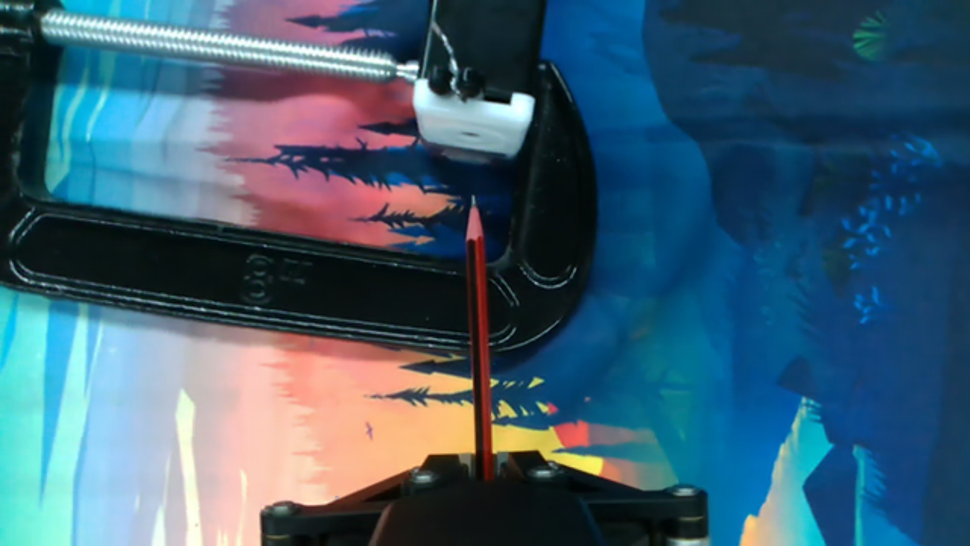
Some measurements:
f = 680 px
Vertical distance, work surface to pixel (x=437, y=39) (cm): 8
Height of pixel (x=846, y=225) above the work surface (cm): 0
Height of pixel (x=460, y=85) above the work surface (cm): 8
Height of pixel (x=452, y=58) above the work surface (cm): 8
